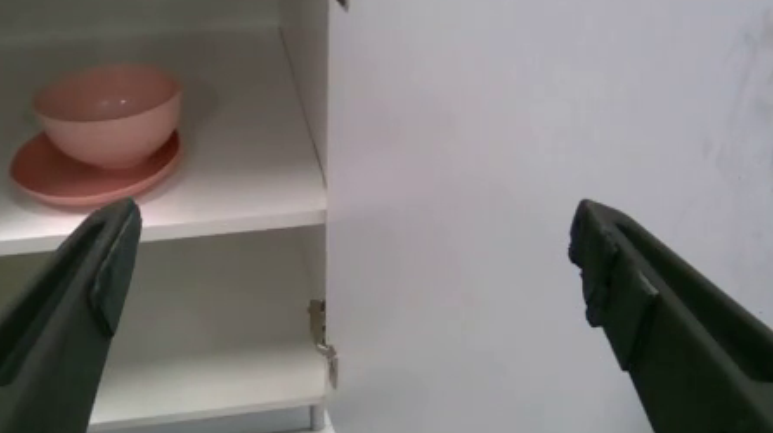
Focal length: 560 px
the pink bowl how wide
[inches]
5.1 inches
what's the real distance the pink bowl located at 127,123 to the small pink dish located at 63,180
[inches]
3.4 inches
